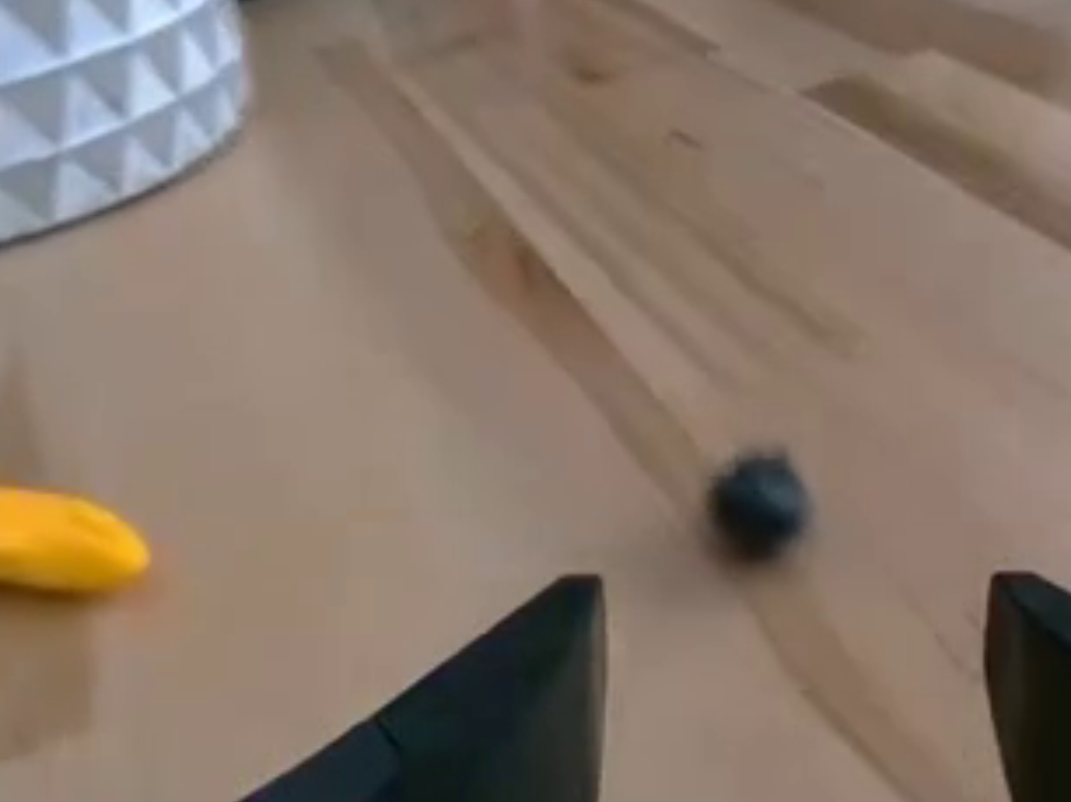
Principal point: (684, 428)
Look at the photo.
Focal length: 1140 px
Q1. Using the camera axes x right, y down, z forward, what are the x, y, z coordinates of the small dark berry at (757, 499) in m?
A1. 0.007, 0.010, 0.155

